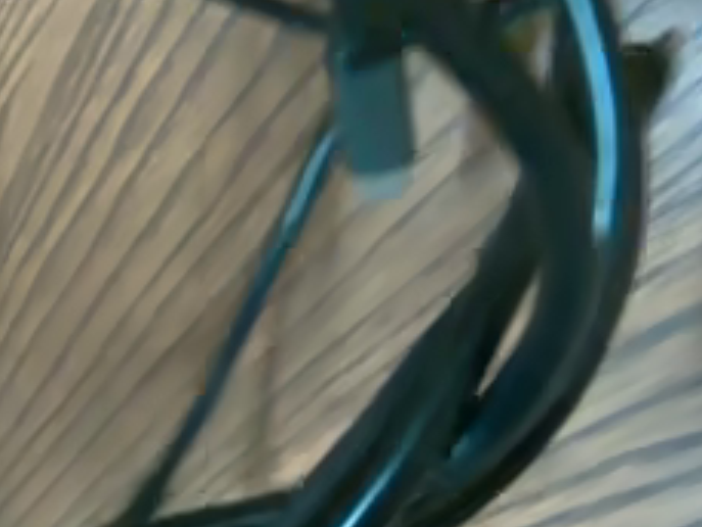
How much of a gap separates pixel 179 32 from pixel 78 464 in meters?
0.126

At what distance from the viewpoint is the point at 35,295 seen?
265 mm

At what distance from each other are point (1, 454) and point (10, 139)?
0.099 meters

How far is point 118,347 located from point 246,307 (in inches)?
1.88

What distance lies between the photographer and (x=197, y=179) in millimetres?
221

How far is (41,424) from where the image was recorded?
0.903 feet

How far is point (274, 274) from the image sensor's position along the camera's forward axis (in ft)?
0.700

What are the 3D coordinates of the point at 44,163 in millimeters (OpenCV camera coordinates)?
(-80, -26, 251)

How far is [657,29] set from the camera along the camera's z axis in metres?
0.160

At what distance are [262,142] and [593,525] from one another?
98mm

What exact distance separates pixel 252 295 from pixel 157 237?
1.20 inches

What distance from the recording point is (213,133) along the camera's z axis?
21.6cm

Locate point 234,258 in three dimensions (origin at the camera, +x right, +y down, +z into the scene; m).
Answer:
(-0.026, -0.001, 0.219)

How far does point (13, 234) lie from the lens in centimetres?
26.6

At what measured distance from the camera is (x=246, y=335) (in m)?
0.222

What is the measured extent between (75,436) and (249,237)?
0.093 meters

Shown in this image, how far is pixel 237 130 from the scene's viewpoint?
0.211 m

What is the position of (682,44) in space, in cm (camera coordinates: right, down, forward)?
(4.8, -3.2, 15.8)
